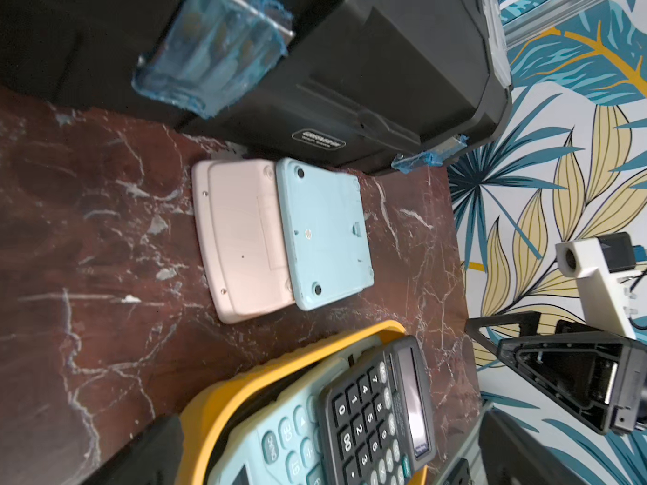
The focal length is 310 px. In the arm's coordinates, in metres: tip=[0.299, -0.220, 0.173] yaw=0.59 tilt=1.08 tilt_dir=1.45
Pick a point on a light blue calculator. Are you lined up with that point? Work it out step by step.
Light blue calculator: pixel (267, 482)
Going straight down, the gripper lands at: (130, 382)
Error right in the image ≈ 0.060 m
Error up in the image ≈ -0.054 m
Image right, in the arm's axes = (cos(yaw), sin(yaw)) = (cos(0.59), sin(0.59)) = (0.831, 0.556)
Image up, in the arm's axes = (-sin(yaw), cos(yaw)) = (-0.556, 0.831)
Move = error right × image right + error up × image up = 0.060 × (0.831, 0.556) + (-0.054) × (-0.556, 0.831) = (0.080, -0.012) m
Target = tip + move = (0.299, -0.220) + (0.080, -0.012) = (0.379, -0.232) m
Length of the move = √(0.080² + (-0.012)²) = 0.081 m
Lined up (within 0.02 m)? 0.081 ≥ 0.02, so no
